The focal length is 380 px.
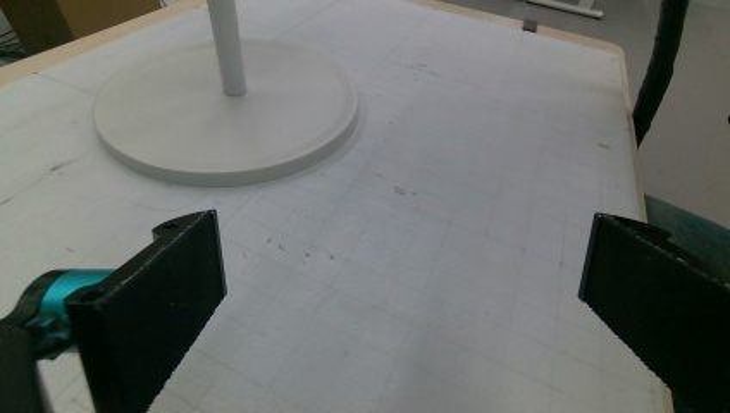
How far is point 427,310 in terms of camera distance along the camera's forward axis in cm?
20.3

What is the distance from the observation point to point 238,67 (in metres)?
0.301

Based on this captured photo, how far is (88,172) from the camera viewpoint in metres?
0.253

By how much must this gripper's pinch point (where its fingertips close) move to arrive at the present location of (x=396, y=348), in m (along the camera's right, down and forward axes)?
(0.006, 0.064, 0.074)

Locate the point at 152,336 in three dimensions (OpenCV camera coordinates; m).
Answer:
(-0.040, 0.024, 0.069)

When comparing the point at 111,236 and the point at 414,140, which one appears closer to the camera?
the point at 111,236

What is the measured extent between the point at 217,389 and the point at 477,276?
15.0 cm

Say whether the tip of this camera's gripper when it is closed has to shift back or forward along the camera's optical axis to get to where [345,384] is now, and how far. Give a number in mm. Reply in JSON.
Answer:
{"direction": "forward", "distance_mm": 59}

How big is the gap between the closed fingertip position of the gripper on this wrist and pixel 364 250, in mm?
116

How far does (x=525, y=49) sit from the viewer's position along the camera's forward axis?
0.470 m

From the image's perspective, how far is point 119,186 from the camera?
0.246 meters

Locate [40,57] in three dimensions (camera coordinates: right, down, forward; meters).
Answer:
(-0.307, -0.141, 0.351)

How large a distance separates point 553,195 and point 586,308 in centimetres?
9.5

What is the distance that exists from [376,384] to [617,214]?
219mm

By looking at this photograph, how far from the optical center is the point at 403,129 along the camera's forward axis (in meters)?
0.320

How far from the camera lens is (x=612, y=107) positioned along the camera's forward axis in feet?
1.260

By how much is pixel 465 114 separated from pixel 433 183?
4.25 inches

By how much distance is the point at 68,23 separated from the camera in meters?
1.347

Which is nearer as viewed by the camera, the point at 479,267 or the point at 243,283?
the point at 243,283

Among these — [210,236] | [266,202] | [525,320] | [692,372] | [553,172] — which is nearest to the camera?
[692,372]

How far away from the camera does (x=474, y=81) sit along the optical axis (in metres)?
0.394

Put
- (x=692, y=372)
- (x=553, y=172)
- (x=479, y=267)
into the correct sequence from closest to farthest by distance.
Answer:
(x=692, y=372), (x=479, y=267), (x=553, y=172)

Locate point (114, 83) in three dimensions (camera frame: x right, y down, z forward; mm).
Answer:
(-211, -104, 312)

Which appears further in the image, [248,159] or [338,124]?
[338,124]

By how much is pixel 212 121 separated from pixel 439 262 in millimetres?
200

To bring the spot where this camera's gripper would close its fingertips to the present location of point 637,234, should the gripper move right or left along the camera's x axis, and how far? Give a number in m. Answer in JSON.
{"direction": "right", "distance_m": 0.048}

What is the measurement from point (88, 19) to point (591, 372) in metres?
1.836
